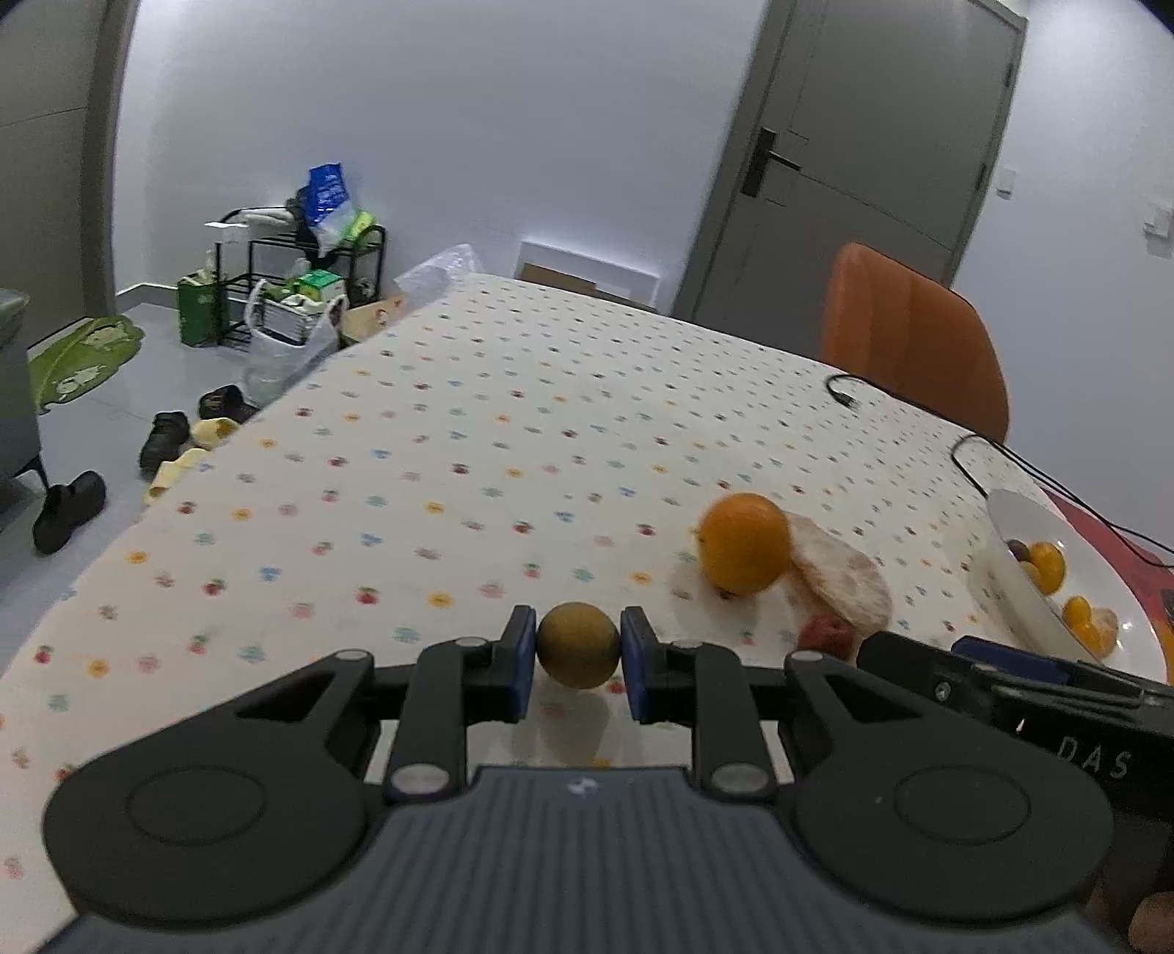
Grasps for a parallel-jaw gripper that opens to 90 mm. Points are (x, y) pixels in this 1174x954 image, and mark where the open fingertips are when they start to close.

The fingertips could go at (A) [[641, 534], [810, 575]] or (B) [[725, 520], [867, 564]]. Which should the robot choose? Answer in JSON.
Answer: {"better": "A", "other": "misses"}

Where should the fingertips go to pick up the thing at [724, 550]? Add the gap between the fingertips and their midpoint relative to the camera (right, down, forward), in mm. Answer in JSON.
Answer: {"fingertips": [[669, 531], [796, 602]], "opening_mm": 64, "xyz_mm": [65, 33, 229]}

